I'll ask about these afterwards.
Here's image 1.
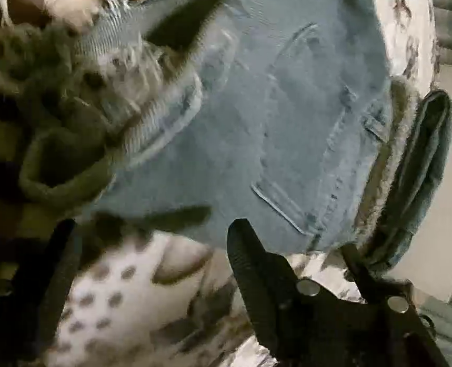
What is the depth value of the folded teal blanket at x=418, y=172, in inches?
20.1

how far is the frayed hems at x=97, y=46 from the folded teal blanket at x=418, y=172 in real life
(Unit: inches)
22.2

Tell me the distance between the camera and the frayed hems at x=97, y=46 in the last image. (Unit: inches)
4.9

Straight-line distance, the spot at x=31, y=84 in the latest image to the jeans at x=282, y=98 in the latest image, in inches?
6.6

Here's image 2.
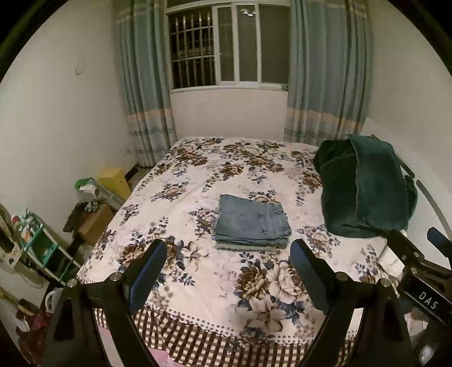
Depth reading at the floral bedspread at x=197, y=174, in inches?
49.9

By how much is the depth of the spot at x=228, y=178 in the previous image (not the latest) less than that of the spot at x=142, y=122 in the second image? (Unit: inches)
67.7

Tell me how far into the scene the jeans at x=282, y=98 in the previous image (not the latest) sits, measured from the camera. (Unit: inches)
8.9

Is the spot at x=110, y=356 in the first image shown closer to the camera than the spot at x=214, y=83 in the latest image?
Yes.

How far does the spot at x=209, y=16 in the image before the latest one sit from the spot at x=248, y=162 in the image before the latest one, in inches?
4.0

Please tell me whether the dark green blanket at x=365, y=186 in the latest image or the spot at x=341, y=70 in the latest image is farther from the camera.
spot at x=341, y=70 in the latest image

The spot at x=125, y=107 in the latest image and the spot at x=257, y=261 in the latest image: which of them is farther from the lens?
spot at x=125, y=107 in the latest image

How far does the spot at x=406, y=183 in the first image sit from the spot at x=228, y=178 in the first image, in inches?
18.1

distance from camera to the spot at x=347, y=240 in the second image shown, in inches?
30.2

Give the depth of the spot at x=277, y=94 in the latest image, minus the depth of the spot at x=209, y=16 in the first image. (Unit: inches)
55.7

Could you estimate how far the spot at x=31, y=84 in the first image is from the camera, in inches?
4.5

